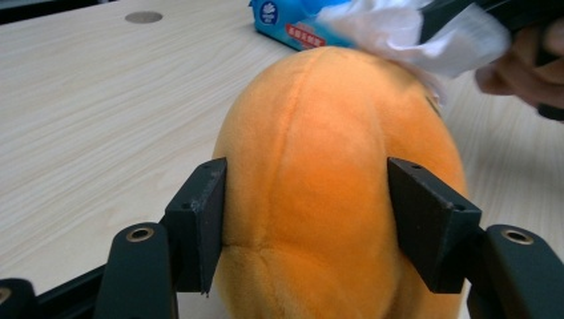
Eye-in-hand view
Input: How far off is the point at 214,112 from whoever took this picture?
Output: 26 cm
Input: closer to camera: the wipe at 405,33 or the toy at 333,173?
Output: The toy
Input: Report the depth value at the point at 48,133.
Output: 23 cm
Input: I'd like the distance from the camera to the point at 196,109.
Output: 26 cm
